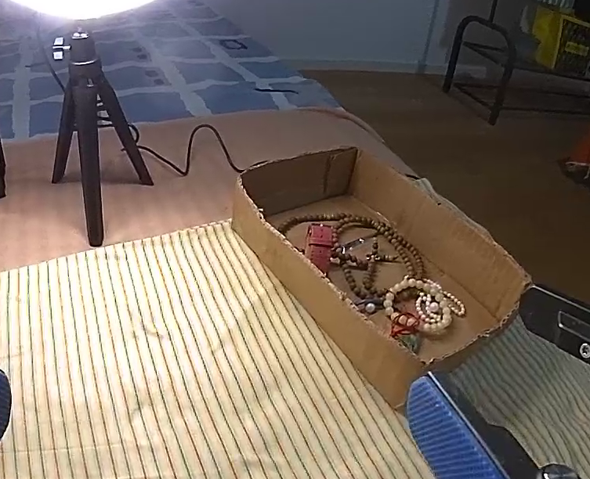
Checking: how far is the surface at (x=149, y=246) from my camera right now (inches)? Tell me briefly.
Roughly 17.7 in from the viewpoint.

Tell me the distance between the surface at (x=168, y=338) and the surface at (x=486, y=450). In inches, please. Tell me briefly.
Around 12.5 in.

how far is it the surface at (x=316, y=99) to the surface at (x=417, y=117)
In inches, please. Tell me briefly.
I get 39.2 in.

